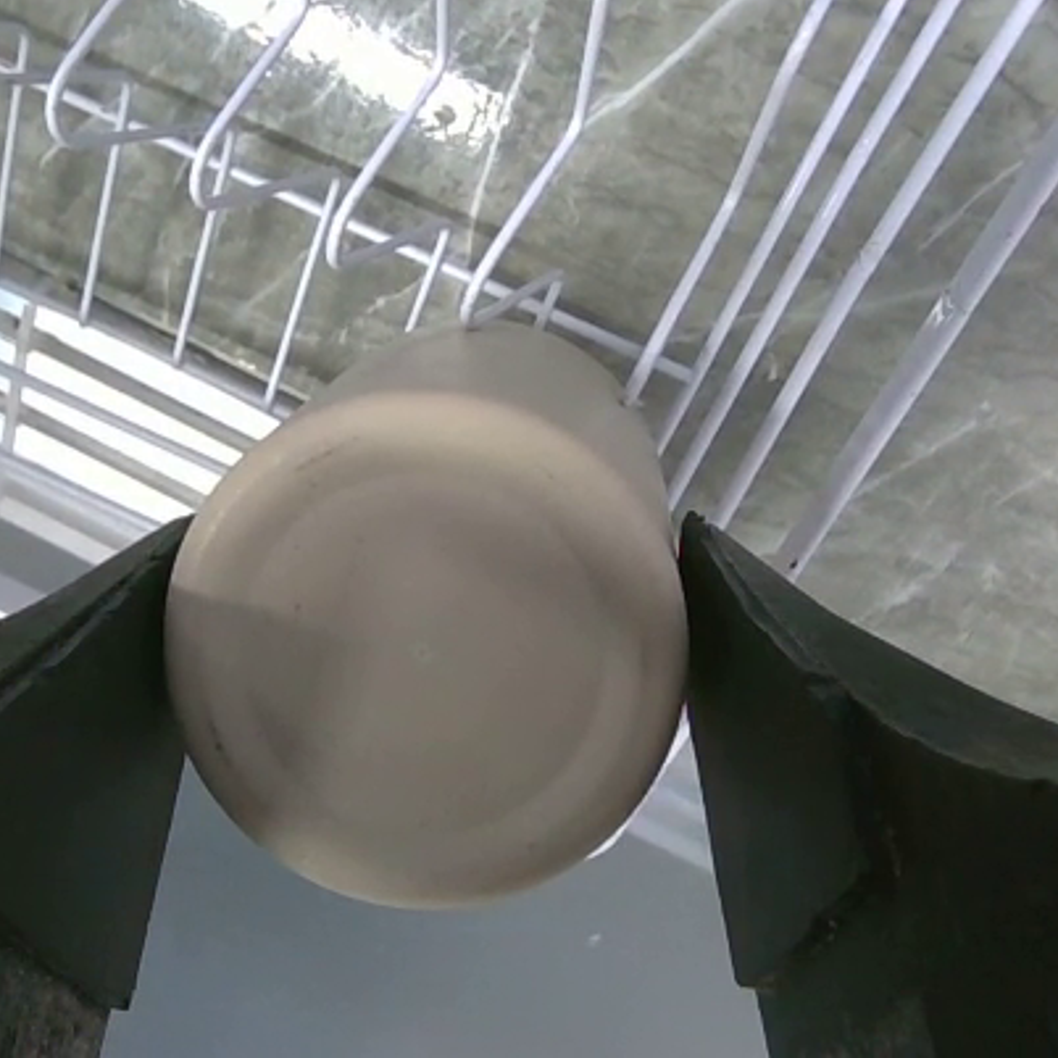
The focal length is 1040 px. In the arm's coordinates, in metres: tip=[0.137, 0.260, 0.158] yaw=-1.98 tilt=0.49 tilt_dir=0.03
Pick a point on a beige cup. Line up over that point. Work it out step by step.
Beige cup: at (425, 617)
Where the gripper would land: (440, 548)
Gap right in the image ≈ 0.007 m
Gap up in the image ≈ 0.009 m (measured in the arm's xy plane; from this camera angle, the point appears below the landing spot)
Image right, in the arm's axes = (cos(yaw), sin(yaw)) = (cos(-1.98), sin(-1.98)) = (-0.398, -0.917)
Image up, in the arm's axes = (-sin(yaw), cos(yaw)) = (0.917, -0.398)
Move = gap right * image right + gap up * image up = 0.007 * (-0.398, -0.917) + 0.009 * (0.917, -0.398) = (0.005, -0.010) m
Target = tip + move = (0.137, 0.260) + (0.005, -0.010) = (0.142, 0.250) m
Distance to move = sqrt(0.005^2 + (-0.010)^2) = 0.011 m
Lined up already (within 0.02 m)? 0.011 < 0.02, so yes
